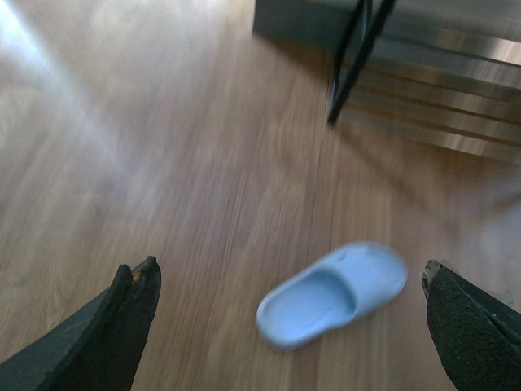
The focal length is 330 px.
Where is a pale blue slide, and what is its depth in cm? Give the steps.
Position in the image: (352, 281)
Edge pixels: (313, 263), (346, 324)
Apparent size = sqrt((346 - 313)^2 + (324 - 263)^2) = 69 px
True size ≈ 10.5 cm
Distance from the camera = focal length * true size / apparent size = 330 * 10.5 / 69 = 50.2 cm
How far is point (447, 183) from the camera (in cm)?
65.1
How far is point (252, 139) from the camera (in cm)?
65.3
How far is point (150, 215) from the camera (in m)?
0.566
